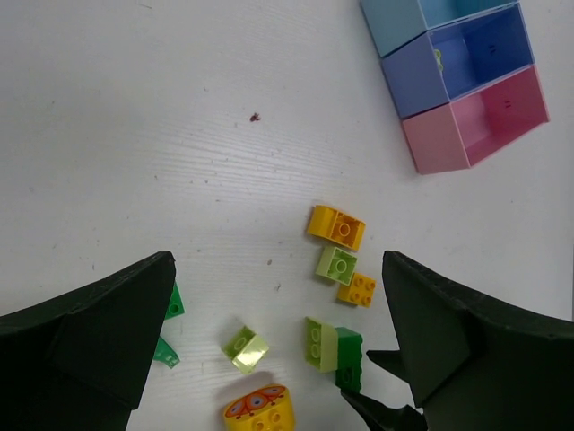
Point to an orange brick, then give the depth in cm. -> 336,227, 35.9 centimeters
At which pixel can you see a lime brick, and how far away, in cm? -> 336,264, 35.6 centimeters
